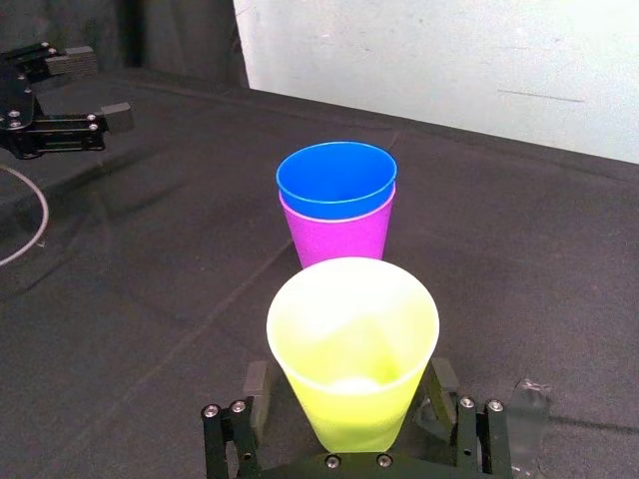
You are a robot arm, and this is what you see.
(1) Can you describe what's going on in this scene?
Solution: A gripper is positioned around a yellow-green cup on a dark cloth surface. Behind it, a blue cup sits nested in a pinkish-purple one, and another black gripper is visible at the left. A pale panel stands in the background.
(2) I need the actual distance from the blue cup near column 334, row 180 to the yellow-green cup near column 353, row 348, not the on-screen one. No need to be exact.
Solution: approx. 11cm
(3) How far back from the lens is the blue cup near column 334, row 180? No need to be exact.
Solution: approx. 24cm
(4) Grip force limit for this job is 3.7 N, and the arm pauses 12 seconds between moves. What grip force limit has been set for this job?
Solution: 3.7 N
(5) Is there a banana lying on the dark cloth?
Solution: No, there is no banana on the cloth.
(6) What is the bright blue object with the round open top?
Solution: A blue cup
